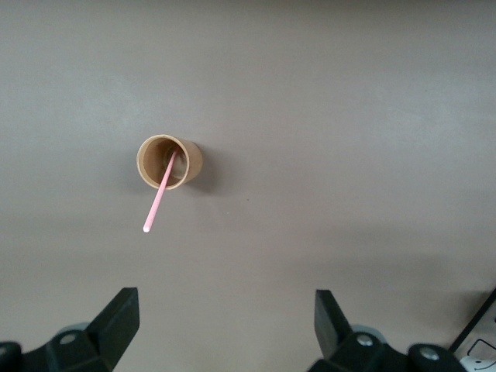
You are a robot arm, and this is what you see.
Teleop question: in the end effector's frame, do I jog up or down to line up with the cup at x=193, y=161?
up
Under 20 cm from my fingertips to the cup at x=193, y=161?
no
